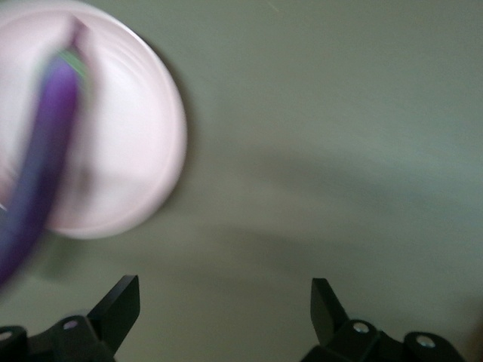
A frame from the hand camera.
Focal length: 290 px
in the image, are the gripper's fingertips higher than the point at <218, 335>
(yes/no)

yes

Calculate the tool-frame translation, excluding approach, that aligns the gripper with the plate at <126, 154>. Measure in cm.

9.8 cm to the left / 8.0 cm up

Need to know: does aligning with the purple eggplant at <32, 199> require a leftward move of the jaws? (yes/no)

yes

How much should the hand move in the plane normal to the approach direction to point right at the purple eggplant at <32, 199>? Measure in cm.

15.1 cm to the left / 4.5 cm up

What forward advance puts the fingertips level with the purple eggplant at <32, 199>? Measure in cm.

6.1 cm

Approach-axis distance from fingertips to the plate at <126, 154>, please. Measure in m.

0.110 m

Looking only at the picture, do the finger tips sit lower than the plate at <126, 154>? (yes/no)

yes

